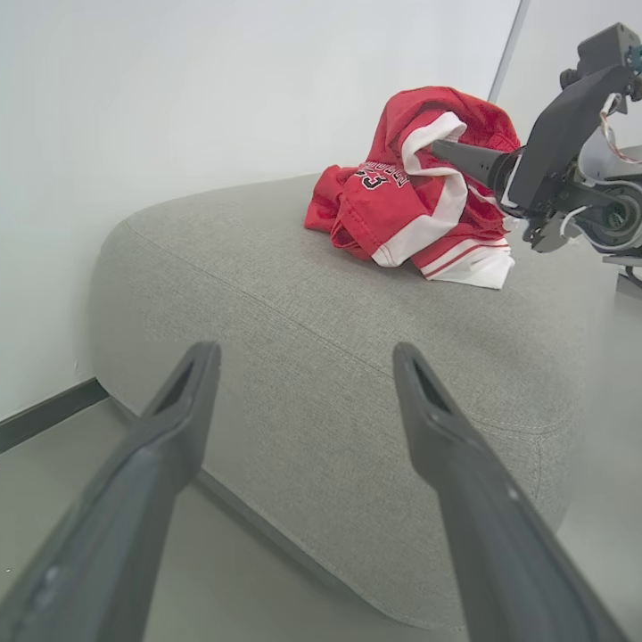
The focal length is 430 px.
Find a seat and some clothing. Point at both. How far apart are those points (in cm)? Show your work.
Seat: pixel (309, 293), depth ≈ 40.9 cm
Clothing: pixel (415, 196), depth ≈ 42.1 cm
Gap in the image plane ≈ 14.2 cm
Depth gap = 42.1 - 40.9 = 1.2 cm
Total distance = √(gap in the image plane² + depth gap²) = √(14.2² + 1.2²) = 14.3 cm
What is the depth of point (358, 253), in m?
0.443
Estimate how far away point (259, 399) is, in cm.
41.1
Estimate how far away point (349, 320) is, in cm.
39.0
